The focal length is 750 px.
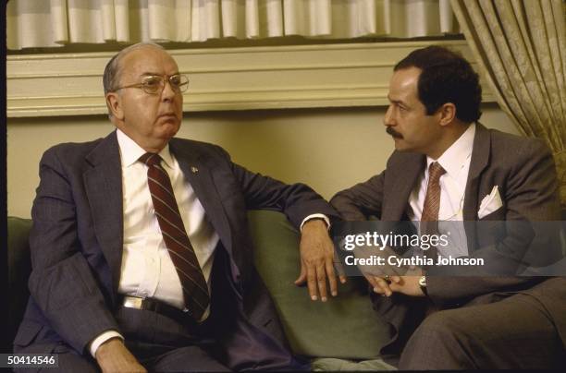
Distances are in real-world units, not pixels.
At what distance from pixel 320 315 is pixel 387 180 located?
0.48m

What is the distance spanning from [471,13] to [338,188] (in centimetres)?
78

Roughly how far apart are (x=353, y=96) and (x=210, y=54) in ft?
1.76

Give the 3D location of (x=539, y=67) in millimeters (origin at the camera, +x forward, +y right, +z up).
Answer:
(2613, 892, 413)

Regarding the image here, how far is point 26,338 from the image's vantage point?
2.04m

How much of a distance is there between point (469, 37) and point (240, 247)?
1110 millimetres

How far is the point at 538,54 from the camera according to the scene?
103 inches

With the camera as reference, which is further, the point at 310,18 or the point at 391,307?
the point at 310,18

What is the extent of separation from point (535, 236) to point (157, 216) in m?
1.07

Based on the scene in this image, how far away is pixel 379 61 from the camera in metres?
2.72

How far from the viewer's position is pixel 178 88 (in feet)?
7.51

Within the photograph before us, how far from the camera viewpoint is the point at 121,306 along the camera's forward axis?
6.79 feet

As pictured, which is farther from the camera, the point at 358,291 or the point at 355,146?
the point at 355,146

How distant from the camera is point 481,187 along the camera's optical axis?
218 cm

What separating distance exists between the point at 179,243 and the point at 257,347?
380mm

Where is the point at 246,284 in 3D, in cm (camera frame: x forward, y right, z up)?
(225, -11, -29)

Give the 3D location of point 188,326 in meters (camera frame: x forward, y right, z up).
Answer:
(2.15, -0.27, -0.40)

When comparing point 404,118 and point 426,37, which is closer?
point 404,118

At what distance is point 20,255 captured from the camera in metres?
2.21

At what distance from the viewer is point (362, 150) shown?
2.79 metres

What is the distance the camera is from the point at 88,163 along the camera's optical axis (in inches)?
85.7
